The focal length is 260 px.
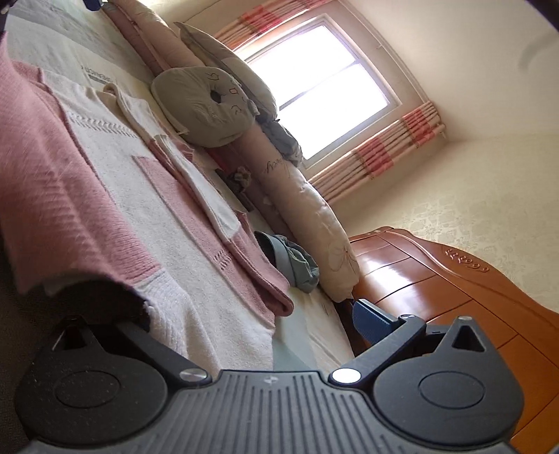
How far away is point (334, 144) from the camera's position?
2606 mm

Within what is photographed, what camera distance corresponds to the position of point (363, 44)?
224.8 cm

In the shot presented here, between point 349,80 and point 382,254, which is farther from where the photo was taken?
point 349,80

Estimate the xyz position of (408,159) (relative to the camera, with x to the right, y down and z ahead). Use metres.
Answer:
(1.544, -0.897, 2.513)

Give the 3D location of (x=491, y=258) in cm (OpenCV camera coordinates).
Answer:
(103.0, 8.8, 88.4)

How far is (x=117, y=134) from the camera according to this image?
27.7 centimetres

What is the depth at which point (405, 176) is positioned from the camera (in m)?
2.563

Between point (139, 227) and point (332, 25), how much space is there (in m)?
3.355

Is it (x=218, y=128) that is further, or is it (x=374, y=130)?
(x=374, y=130)

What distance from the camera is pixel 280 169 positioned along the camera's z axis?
0.886 metres

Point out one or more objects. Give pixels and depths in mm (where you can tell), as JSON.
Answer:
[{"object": "window", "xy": [328, 83]}, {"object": "sweater", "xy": [115, 168], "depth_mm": 231}, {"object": "wooden headboard", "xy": [436, 279], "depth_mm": 922}]

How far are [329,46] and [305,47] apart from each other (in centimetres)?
28.9

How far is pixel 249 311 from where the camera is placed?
31.2cm

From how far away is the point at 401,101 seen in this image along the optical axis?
239.8 cm

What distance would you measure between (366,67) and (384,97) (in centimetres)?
42.7

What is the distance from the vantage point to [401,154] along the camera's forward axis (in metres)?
2.434

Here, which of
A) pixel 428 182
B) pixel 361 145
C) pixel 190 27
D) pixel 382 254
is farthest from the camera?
pixel 361 145

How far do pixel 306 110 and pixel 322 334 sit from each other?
8.487 feet
